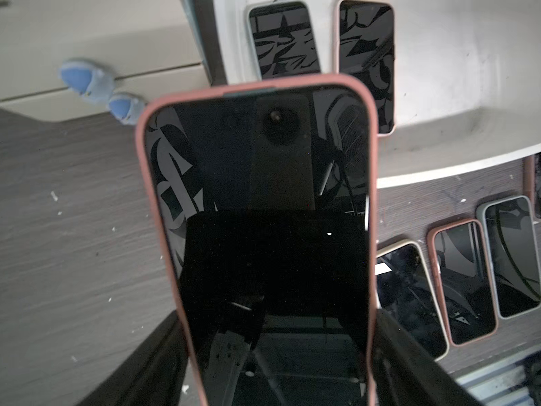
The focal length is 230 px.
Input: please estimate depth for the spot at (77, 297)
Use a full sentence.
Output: The camera is separated from the spot at (77, 297) by 25 cm.
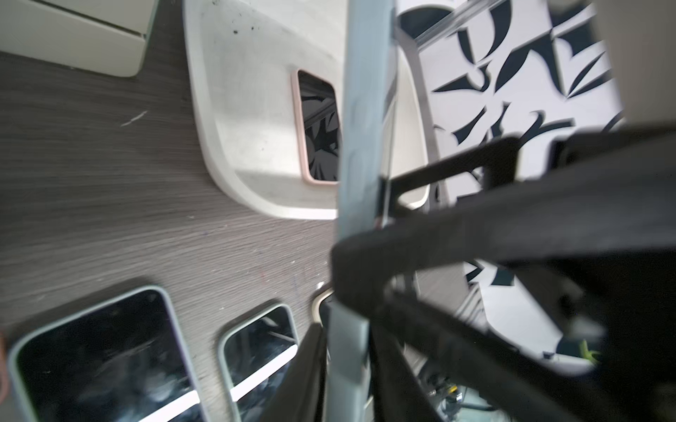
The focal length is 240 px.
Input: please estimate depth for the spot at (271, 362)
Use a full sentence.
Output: The camera is separated from the spot at (271, 362) by 24 cm.
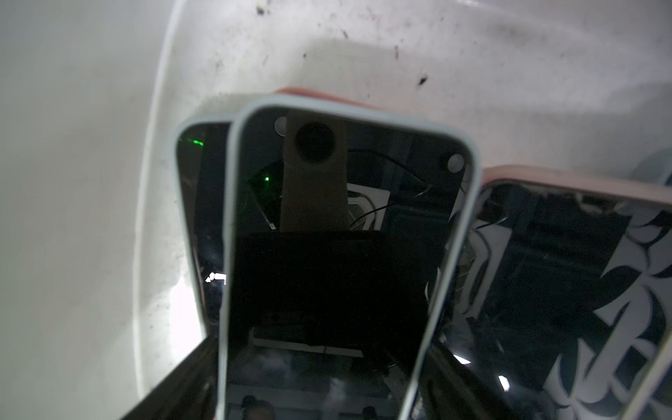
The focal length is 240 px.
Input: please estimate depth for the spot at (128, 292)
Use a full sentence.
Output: The camera is separated from the spot at (128, 292) by 12 cm.
